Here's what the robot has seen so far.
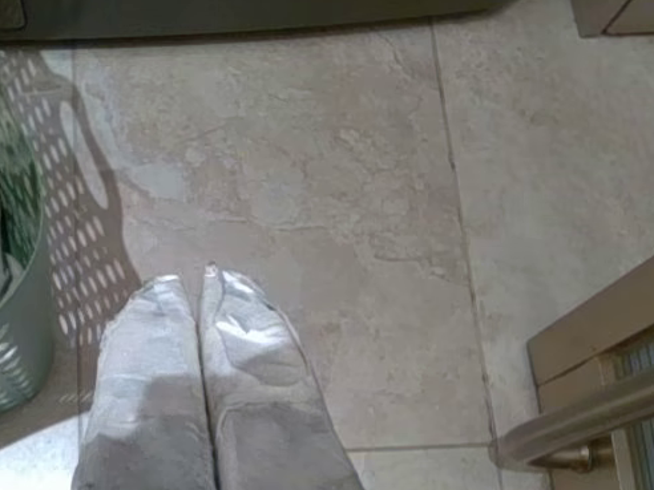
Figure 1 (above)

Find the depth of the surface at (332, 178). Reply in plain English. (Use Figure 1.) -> About 0.772 m.
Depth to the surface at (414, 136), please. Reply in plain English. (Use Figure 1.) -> The depth is 0.800 m.
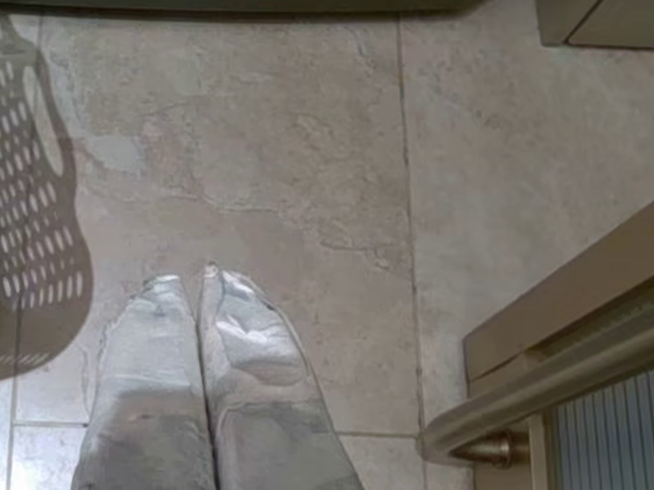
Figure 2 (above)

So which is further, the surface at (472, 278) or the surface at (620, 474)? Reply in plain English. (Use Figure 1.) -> The surface at (472, 278), I'd say.
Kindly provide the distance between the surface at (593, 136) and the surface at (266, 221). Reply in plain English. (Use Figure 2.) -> Roughly 0.305 m.
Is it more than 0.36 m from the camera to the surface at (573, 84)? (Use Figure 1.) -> Yes
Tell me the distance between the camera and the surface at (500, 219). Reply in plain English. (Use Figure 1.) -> That's 0.784 m.
